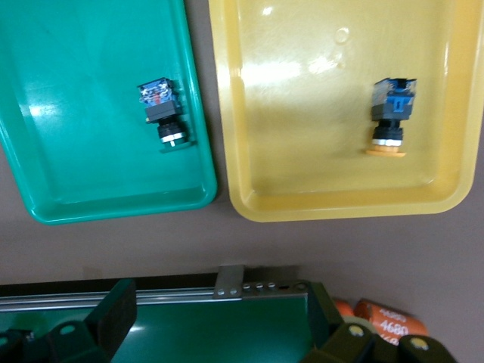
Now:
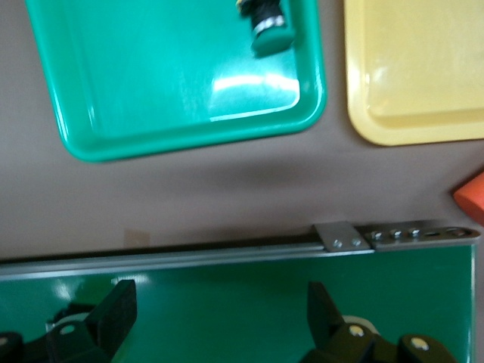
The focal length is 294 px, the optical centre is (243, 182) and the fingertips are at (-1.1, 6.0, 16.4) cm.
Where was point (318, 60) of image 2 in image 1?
[208, 163]
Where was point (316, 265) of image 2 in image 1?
[204, 308]
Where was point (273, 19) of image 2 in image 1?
[173, 136]
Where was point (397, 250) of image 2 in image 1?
[256, 300]
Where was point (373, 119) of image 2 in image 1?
[248, 204]
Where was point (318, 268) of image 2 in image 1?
[206, 310]
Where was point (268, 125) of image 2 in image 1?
[175, 205]
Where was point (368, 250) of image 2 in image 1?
[238, 298]
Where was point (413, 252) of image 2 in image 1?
[266, 302]
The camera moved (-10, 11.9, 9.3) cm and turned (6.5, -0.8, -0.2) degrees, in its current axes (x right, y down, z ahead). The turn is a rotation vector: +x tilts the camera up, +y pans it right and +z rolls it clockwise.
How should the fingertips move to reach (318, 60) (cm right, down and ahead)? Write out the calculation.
In image 1: (208, 163)
Lens distortion: small
With the camera's turn undone = (208, 163) rotated by (-6.5, 0.8, 0.2) degrees = (212, 196)
Shift in y = 196 - 60 = 136 px
Pixels from centre = 196 - 182 = 14 px
Depth = (focal length · move down - pixels from centre · move ahead) / shift = (294 · 11.9 - 14 · 9.3) / 136 = (3498.6 - 130.2) / 136 = 3368.4 / 136 = 24.8 cm
Right of the camera = (x - centre x) · depth / focal length = (318 - 243) · 24.8 / 294 = 6.3 cm
Down from the camera = (y - centre y) · depth / focal length = (60 - 182) · 24.8 / 294 = -10.3 cm
From the fingertips = (right, down, depth) - fingertips = (6.3, -10.3, 24.8) - (-1.1, 6.0, 16.4) = (7.4, -16.3, 8.4) cm
Between the fingers? no
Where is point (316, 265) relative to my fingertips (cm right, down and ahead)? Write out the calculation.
In image 1: (204, 308)
Lens distortion: small
With the camera's turn undone = (204, 308) rotated by (-6.5, 0.8, 0.2) degrees = (206, 349)
Shift in x = 206 - 316 = -110 px
Pixels from centre = 206 - 243 = -37 px
Depth = (focal length · move right - pixels from centre · move ahead) / shift = (294 · (-10) - (-37) · 9.3) / (-110) = (-2940 - (-344.1)) / (-110) = -2595.9 / (-110) = 23.6 cm
Right of the camera = (x - centre x) · depth / focal length = (316 - 243) · 23.6 / 294 = 5.9 cm
Down from the camera = (y - centre y) · depth / focal length = (265 - 182) · 23.6 / 294 = 6.7 cm
From the fingertips = (right, down, depth) - fingertips = (5.9, 6.7, 23.6) - (-1.1, 6.0, 16.4) = (7.0, 0.7, 7.2) cm
Between the fingers? no
